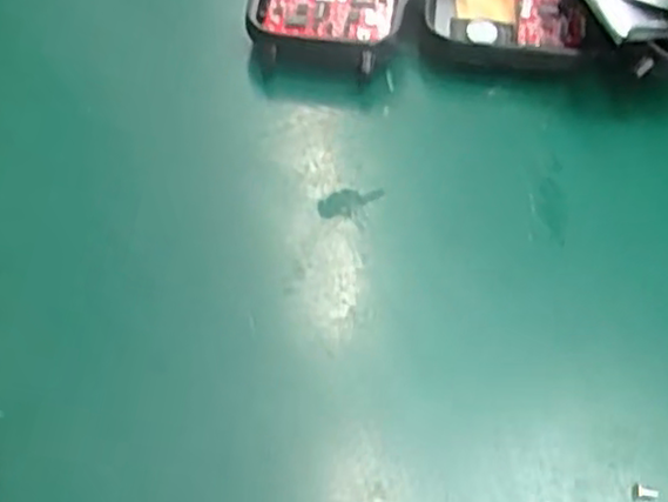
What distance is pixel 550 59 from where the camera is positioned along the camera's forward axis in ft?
0.628

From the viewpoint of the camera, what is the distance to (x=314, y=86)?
0.659 feet

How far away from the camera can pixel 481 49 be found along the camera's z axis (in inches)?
7.58

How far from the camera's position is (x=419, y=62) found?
19.8 centimetres

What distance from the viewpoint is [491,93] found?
0.647 feet

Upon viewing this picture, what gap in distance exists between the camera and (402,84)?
200mm
